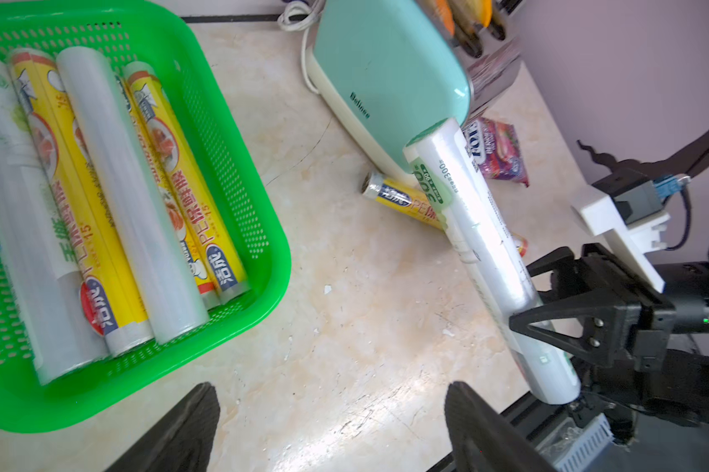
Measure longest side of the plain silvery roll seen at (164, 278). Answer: 29.9 cm.
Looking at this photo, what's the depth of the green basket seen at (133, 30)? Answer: 33.2 cm.
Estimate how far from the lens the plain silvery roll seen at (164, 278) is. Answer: 26.5 cm.
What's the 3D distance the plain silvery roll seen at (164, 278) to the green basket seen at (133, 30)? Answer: 28.5 cm.
